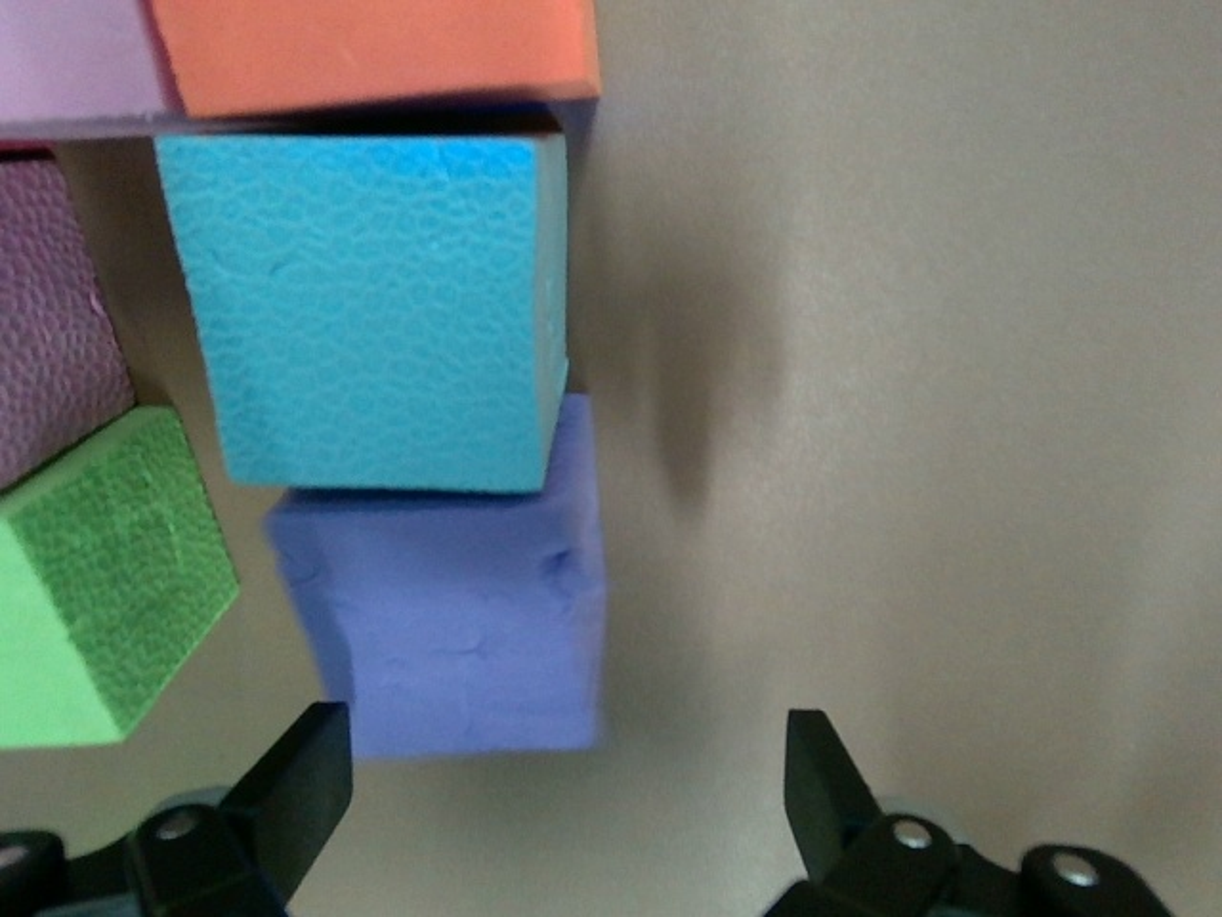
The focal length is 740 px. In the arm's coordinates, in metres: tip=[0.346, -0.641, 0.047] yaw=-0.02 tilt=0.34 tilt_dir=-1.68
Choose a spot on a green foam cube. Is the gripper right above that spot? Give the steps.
Green foam cube: pixel (96, 583)
Spot straight below the gripper: (570, 746)
Error right in the image ≈ -0.105 m
Error up in the image ≈ 0.036 m
Image right, in the arm's axes = (cos(yaw), sin(yaw)) = (cos(-0.02), sin(-0.02)) = (1.000, -0.020)
Image up, in the arm's axes = (-sin(yaw), cos(yaw)) = (0.020, 1.000)
Move = error right · image right + error up · image up = -0.105 · (1.000, -0.020) + 0.036 · (0.020, 1.000) = (-0.104, 0.038) m
New position = tip + move = (0.346, -0.641) + (-0.104, 0.038) = (0.242, -0.603) m
Distance to move = √((-0.104)² + 0.038²) = 0.111 m
Lined up (within 0.02 m)? 0.111 ≥ 0.02, so no
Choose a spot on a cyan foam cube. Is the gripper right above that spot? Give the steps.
Cyan foam cube: pixel (365, 318)
Spot straight below the gripper: (570, 746)
Error right in the image ≈ -0.029 m
Error up in the image ≈ 0.097 m
Image right, in the arm's axes = (cos(yaw), sin(yaw)) = (cos(-0.02), sin(-0.02)) = (1.000, -0.020)
Image up, in the arm's axes = (-sin(yaw), cos(yaw)) = (0.020, 1.000)
Move = error right · image right + error up · image up = -0.029 · (1.000, -0.020) + 0.097 · (0.020, 1.000) = (-0.027, 0.098) m
New position = tip + move = (0.346, -0.641) + (-0.027, 0.098) = (0.319, -0.543) m
Distance to move = √((-0.027)² + 0.098²) = 0.102 m
Lined up (within 0.02 m)? 0.102 ≥ 0.02, so no
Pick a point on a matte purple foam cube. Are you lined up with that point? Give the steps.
Matte purple foam cube: pixel (449, 619)
Spot straight below the gripper: (570, 746)
Error right in the image ≈ -0.022 m
Error up in the image ≈ 0.039 m
Image right, in the arm's axes = (cos(yaw), sin(yaw)) = (cos(-0.02), sin(-0.02)) = (1.000, -0.020)
Image up, in the arm's axes = (-sin(yaw), cos(yaw)) = (0.020, 1.000)
Move = error right · image right + error up · image up = -0.022 · (1.000, -0.020) + 0.039 · (0.020, 1.000) = (-0.021, 0.039) m
New position = tip + move = (0.346, -0.641) + (-0.021, 0.039) = (0.325, -0.602) m
Distance to move = √((-0.021)² + 0.039²) = 0.044 m
Lined up (within 0.02 m)? 0.044 ≥ 0.02, so no
